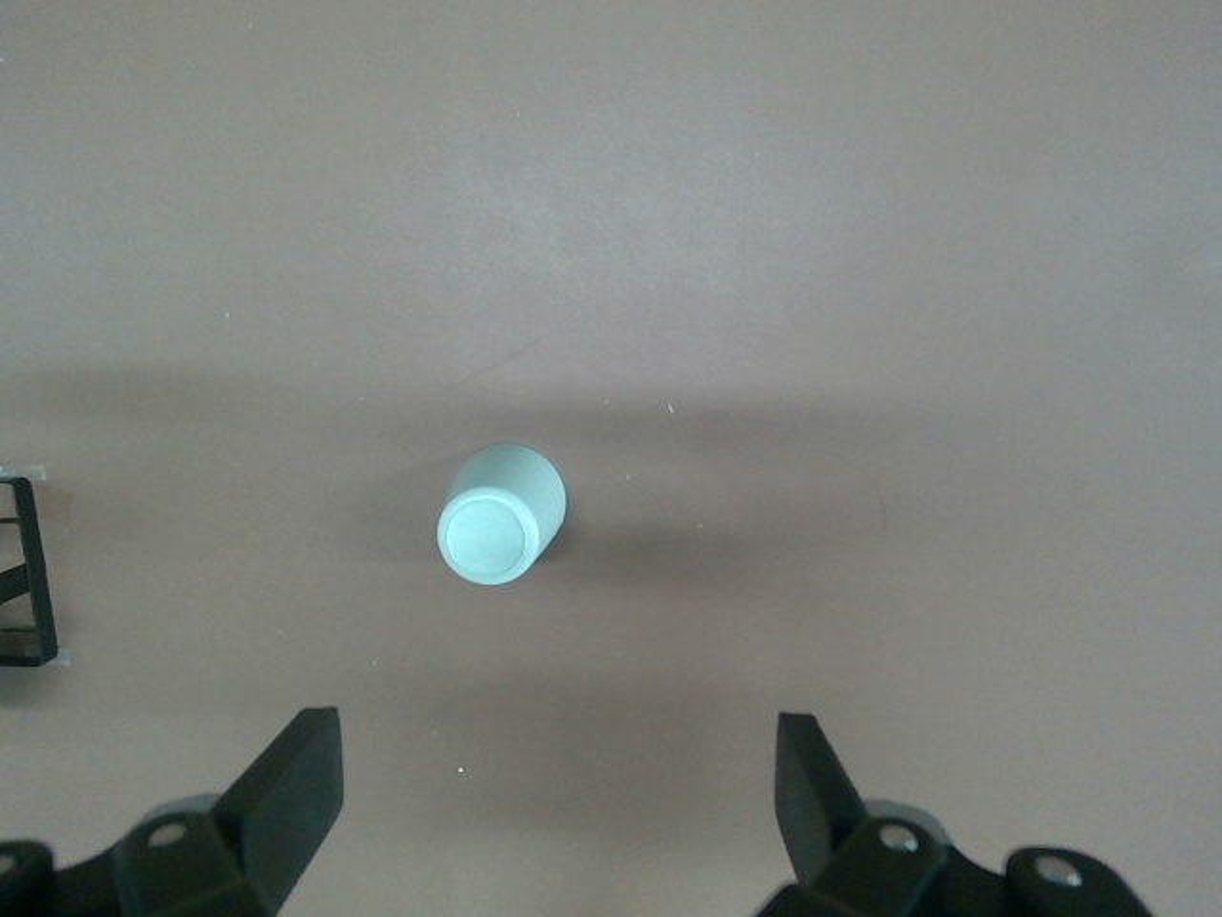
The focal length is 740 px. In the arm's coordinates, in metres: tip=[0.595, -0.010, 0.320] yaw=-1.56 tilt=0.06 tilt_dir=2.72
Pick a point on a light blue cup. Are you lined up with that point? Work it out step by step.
Light blue cup: at (503, 514)
Going straight down, the gripper lands at: (606, 469)
Gap right in the image ≈ -0.053 m
Gap up in the image ≈ -0.008 m
Image right, in the arm's axes = (cos(yaw), sin(yaw)) = (cos(-1.56), sin(-1.56)) = (0.011, -1.000)
Image up, in the arm's axes = (-sin(yaw), cos(yaw)) = (1.000, 0.011)
Move = gap right × image right + gap up × image up = -0.053 × (0.011, -1.000) + (-0.008) × (1.000, 0.011) = (-0.009, 0.053) m
Goal = tip + move = (0.595, -0.010) + (-0.009, 0.053) = (0.586, 0.043) m
Length of the move = √((-0.009)² + 0.053²) = 0.054 m
Lined up (within 0.02 m)? 0.054 ≥ 0.02, so no
